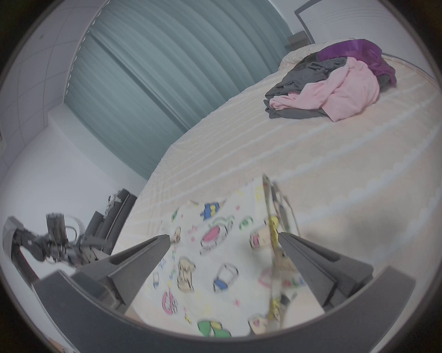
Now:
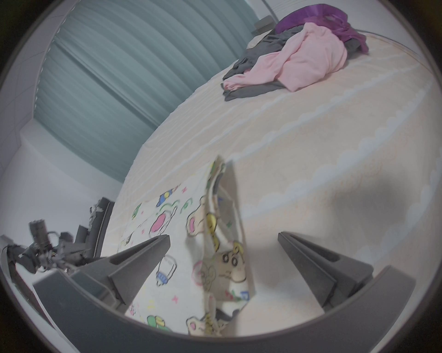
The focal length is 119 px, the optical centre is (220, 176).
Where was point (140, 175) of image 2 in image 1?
[174, 173]
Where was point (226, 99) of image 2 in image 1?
[270, 116]
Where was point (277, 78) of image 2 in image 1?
[321, 107]
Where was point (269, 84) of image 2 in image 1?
[313, 111]
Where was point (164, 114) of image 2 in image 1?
[195, 119]
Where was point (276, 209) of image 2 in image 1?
[323, 217]
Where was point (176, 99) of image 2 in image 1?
[208, 105]
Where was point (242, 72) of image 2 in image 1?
[287, 93]
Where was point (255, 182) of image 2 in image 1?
[307, 195]
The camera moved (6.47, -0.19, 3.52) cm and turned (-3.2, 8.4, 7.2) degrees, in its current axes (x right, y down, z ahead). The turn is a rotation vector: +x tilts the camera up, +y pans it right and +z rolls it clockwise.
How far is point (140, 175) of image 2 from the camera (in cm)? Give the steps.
In image 1: (174, 173)
Lens distortion: too large to triangulate
Estimated depth ≈ 51.4 cm
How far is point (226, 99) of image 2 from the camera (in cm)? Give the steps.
In image 1: (270, 116)
Lens distortion: too large to triangulate
Estimated depth ≈ 29.9 cm
